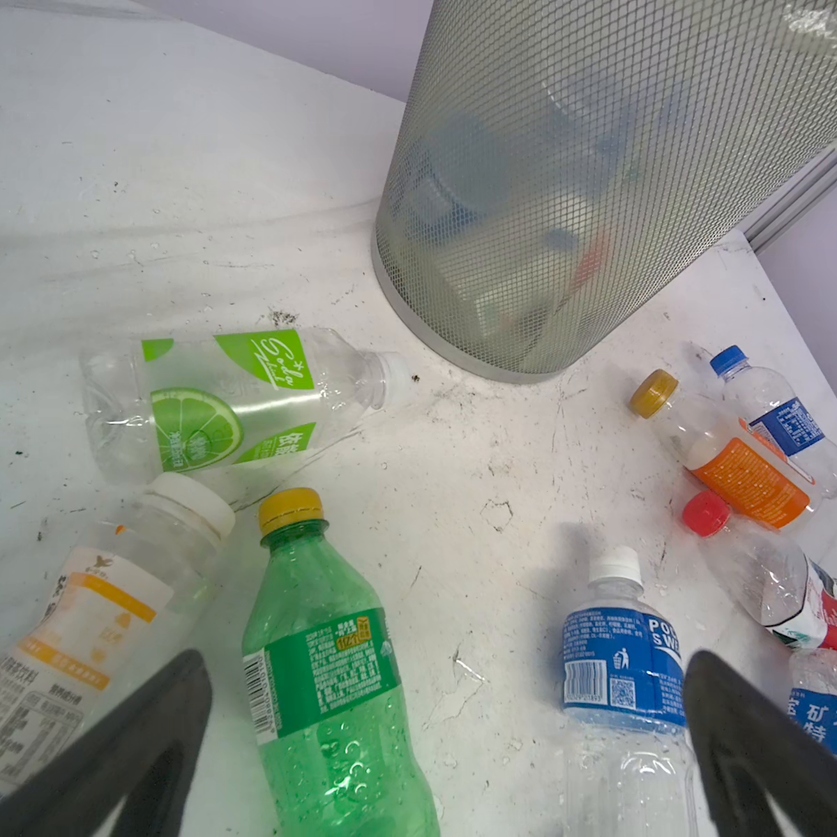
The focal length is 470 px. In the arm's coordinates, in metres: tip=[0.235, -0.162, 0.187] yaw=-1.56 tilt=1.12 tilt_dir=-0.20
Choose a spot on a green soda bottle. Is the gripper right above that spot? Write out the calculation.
Green soda bottle: pixel (349, 786)
Spot straight below the gripper: (328, 723)
Offset right in the picture ~ 0.011 m
Offset up in the picture ~ -0.018 m
Picture right, in the arm's axes = (cos(yaw), sin(yaw)) = (cos(-1.56), sin(-1.56)) = (0.011, -1.000)
Picture up, in the arm's axes = (-sin(yaw), cos(yaw)) = (1.000, 0.011)
Move = offset right * picture right + offset up * picture up = 0.011 * (0.011, -1.000) + (-0.018) * (1.000, 0.011) = (-0.018, -0.011) m
Target = tip + move = (0.235, -0.162) + (-0.018, -0.011) = (0.217, -0.173) m
Distance to move = sqrt((-0.018)**2 + (-0.011)**2) = 0.021 m
Lined up (within 0.02 m)? 0.021 >= 0.02, so no
